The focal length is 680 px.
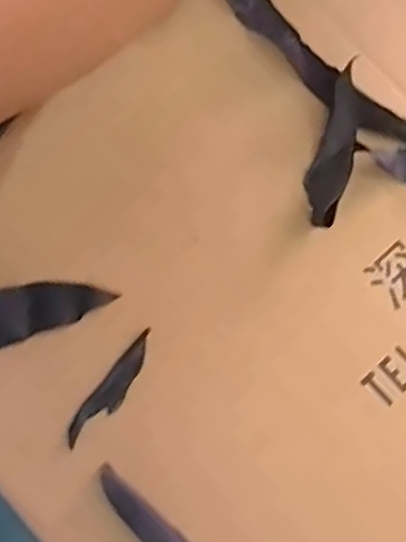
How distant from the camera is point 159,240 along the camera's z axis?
358 mm

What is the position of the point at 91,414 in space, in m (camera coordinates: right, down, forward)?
(-0.056, 0.072, 0.350)

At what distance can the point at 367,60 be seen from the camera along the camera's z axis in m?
0.376

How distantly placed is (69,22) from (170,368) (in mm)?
175

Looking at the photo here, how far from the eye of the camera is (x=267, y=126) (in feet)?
1.183

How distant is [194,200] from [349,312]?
101mm

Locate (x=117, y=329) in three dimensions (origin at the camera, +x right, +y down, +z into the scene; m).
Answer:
(-0.044, 0.030, 0.355)

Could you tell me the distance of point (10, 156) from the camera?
362 mm

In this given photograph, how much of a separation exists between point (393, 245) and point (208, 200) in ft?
0.335

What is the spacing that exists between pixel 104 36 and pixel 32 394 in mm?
180

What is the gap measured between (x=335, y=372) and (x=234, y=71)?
16.9cm

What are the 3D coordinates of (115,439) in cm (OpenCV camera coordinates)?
(-4.4, 8.5, 35.1)

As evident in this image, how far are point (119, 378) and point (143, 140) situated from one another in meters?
0.124

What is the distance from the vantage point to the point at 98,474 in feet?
1.144

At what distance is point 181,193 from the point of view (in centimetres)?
35.8

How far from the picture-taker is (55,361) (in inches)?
13.95

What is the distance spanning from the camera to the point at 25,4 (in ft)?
0.858

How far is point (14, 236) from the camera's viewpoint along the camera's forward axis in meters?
0.357
